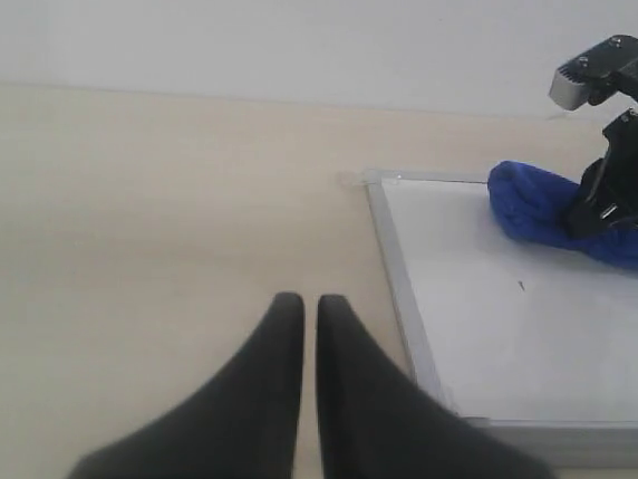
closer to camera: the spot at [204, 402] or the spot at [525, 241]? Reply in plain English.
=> Comparing how far the spot at [204, 402] and the spot at [525, 241] are from the camera, the nearer is the spot at [204, 402].
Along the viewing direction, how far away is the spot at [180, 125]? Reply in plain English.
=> Relative to the camera, the spot at [180, 125] sits at a depth of 58.8 cm.
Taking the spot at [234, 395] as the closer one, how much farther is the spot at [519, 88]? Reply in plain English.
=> Depth-wise, the spot at [519, 88] exceeds the spot at [234, 395] by 59.1 cm.
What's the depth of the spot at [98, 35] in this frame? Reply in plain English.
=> The distance between the camera and the spot at [98, 35] comes out to 61.7 cm.
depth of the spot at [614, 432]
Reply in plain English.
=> The z-distance from the camera to the spot at [614, 432] is 28.8 cm.
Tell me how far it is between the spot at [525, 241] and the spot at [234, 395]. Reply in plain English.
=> The estimated distance from the spot at [234, 395] to the spot at [525, 241] is 42.3 cm.
